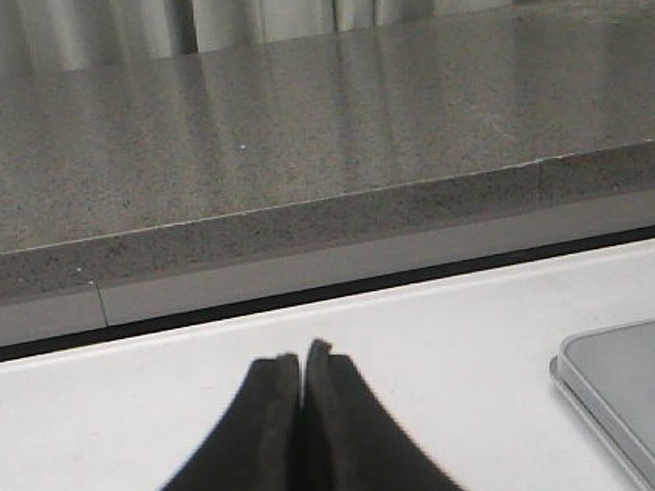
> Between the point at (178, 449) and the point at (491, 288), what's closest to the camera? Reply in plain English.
Measured from the camera, the closer of the point at (178, 449) and the point at (491, 288) is the point at (178, 449).
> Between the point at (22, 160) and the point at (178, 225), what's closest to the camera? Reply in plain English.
Measured from the camera, the closer of the point at (22, 160) and the point at (178, 225) is the point at (178, 225).
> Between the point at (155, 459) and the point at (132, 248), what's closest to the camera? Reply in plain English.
Measured from the camera, the closer of the point at (155, 459) and the point at (132, 248) is the point at (155, 459).
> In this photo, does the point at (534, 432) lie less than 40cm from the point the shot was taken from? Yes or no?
no
